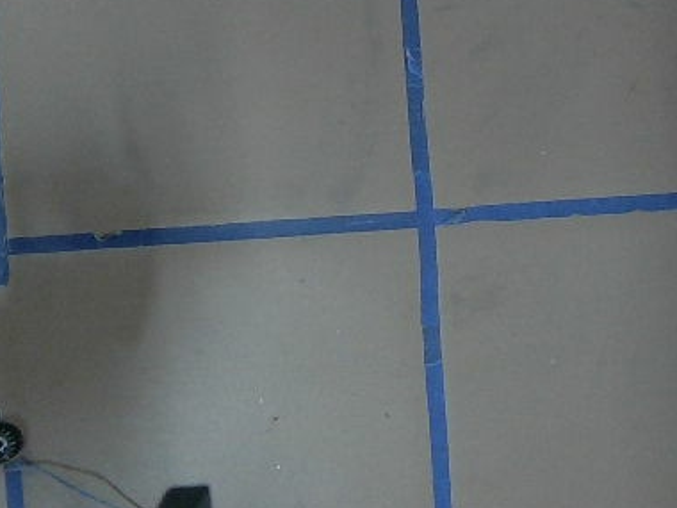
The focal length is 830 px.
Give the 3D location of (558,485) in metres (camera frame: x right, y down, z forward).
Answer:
(0.129, 0.135, 0.487)

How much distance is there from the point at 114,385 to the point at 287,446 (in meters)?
0.11

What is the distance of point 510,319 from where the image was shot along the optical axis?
0.48m

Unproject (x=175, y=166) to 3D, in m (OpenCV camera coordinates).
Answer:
(-0.094, -0.051, 0.486)

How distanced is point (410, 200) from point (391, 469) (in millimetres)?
158

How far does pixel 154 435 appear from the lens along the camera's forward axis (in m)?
0.50

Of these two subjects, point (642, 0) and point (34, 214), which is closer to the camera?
point (642, 0)

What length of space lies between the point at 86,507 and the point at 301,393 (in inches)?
5.61

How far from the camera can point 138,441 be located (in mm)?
500

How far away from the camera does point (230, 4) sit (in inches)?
18.74

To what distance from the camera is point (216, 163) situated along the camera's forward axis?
0.48 meters

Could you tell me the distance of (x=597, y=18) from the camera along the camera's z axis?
464 millimetres

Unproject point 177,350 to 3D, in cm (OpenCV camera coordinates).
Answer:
(-9.3, 5.6, 49.4)

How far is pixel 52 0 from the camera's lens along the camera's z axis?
48.2 centimetres

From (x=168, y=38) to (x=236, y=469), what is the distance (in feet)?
0.83

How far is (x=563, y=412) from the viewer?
1.585 ft

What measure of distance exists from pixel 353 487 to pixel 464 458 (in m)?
0.07

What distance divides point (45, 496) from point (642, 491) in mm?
349

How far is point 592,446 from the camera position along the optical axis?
484 mm
